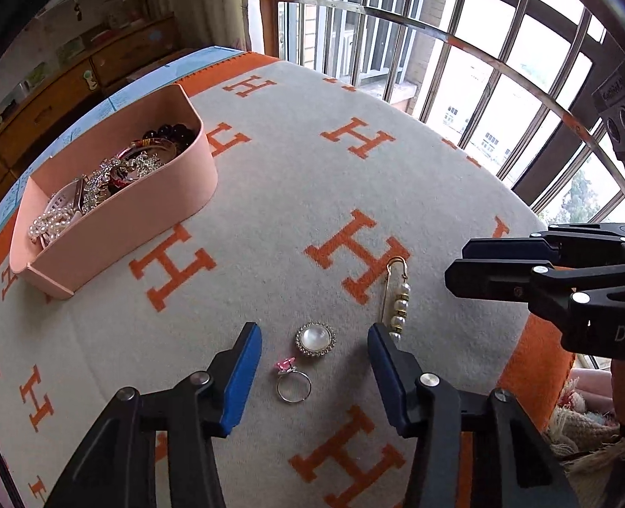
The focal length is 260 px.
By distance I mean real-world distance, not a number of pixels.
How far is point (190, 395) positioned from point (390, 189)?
0.168 meters

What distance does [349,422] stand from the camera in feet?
0.348

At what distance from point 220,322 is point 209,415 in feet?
0.223

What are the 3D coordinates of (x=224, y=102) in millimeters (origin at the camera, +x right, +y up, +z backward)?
(-91, 158, -226)

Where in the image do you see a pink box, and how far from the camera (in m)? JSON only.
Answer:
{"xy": [114, 197], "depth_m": 0.107}

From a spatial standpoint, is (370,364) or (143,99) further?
(143,99)

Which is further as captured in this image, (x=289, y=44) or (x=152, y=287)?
(x=289, y=44)

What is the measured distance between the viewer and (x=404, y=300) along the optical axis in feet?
0.436

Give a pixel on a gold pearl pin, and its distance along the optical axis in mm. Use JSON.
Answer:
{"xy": [398, 299], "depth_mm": 134}

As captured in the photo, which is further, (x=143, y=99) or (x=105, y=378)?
(x=143, y=99)

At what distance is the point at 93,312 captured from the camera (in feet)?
0.401

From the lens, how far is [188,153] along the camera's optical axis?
0.404 feet

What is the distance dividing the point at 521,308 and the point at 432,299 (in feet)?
0.251

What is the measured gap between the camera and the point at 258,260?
0.144m

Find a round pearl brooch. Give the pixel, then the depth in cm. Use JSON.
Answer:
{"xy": [315, 340], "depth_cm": 12.4}

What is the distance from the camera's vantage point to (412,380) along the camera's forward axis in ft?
0.249

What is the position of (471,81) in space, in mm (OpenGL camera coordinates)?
(378, 416, -432)

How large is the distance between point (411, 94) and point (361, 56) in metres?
1.280

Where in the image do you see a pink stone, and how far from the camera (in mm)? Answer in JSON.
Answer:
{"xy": [292, 381], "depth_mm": 115}

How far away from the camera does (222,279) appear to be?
0.138 meters

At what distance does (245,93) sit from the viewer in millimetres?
233
